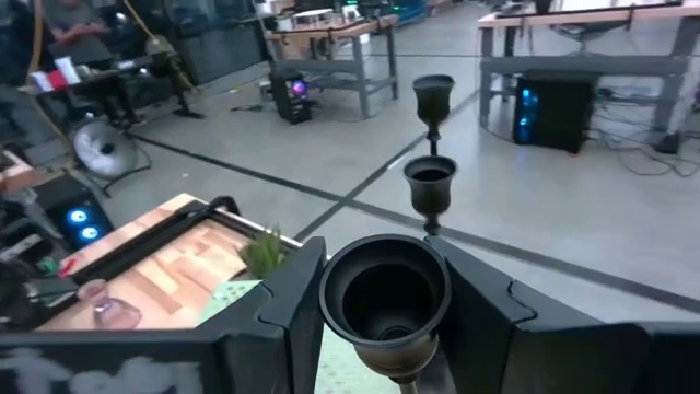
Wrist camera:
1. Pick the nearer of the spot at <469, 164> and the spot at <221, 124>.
The spot at <469, 164>
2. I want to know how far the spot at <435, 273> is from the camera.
Roughly 0.09 metres
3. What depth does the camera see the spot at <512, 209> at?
Roughly 2.02 metres
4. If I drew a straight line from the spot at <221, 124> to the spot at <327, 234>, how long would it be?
Roughly 2.72 metres
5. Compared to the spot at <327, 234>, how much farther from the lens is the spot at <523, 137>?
Roughly 0.51 metres
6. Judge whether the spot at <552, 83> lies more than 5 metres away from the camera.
No
